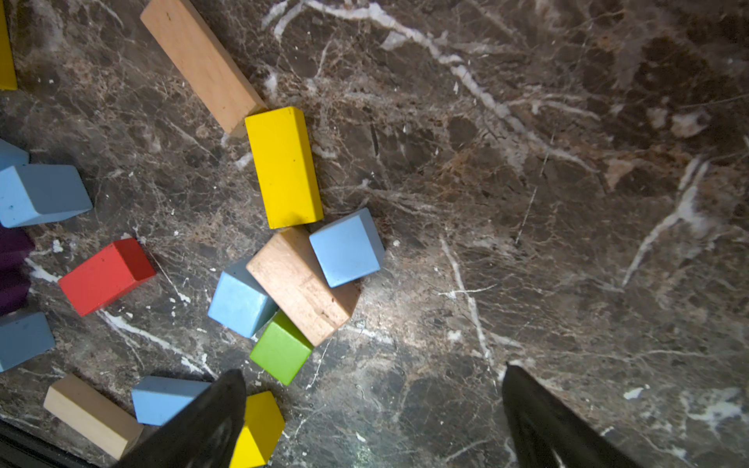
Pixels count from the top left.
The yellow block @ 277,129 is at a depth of 145 mm.
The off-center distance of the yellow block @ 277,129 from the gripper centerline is 54 mm left.
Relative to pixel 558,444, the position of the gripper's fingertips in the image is higher.
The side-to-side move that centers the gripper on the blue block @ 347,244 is 14 mm left.
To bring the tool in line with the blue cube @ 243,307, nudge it left.
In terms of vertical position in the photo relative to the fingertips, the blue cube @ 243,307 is further up.
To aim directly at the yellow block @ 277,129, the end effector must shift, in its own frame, up.
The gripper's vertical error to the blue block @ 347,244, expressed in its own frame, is 21 mm up.
